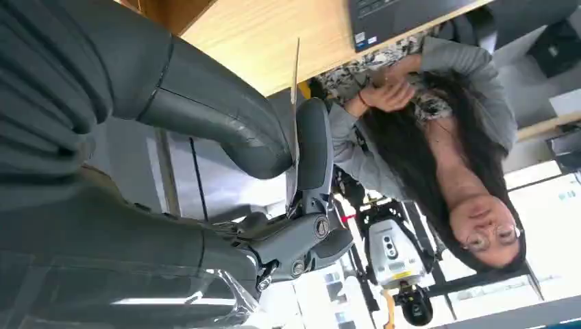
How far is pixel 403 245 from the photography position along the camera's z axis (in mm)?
1744

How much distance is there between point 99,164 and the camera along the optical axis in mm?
1076

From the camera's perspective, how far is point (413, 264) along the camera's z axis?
5.625 ft

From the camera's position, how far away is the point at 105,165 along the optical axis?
107.0 cm
